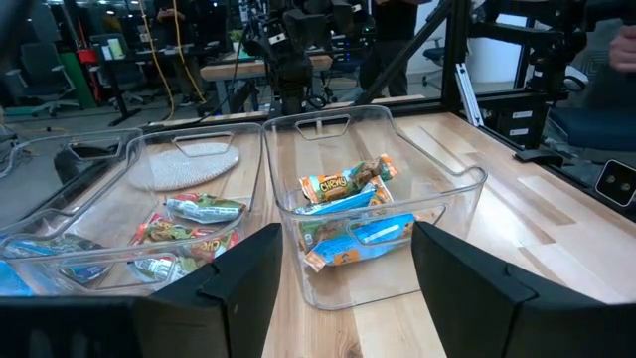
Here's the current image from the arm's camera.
**Question:** What's the 3D distance point (x=256, y=250) to point (x=509, y=251)? Use centimeters.
**Answer:** 32.6

**Question:** Could you check which is nearer to the camera, point (x=228, y=23) or point (x=516, y=39)?
**Answer:** point (x=516, y=39)

**Question:** Give me the depth of point (x=256, y=250). Use centimeters.
**Answer:** 8.2

**Question:** How far does the camera sit from point (x=612, y=280)? Use centimeters.
**Answer:** 28.3

**Question:** Given point (x=32, y=114) and point (x=509, y=251), return the one closer to the camera.
**Answer:** point (x=509, y=251)

**Question:** What distance separates point (x=309, y=19) from the camera? Use centimeters.
**Answer:** 47.8

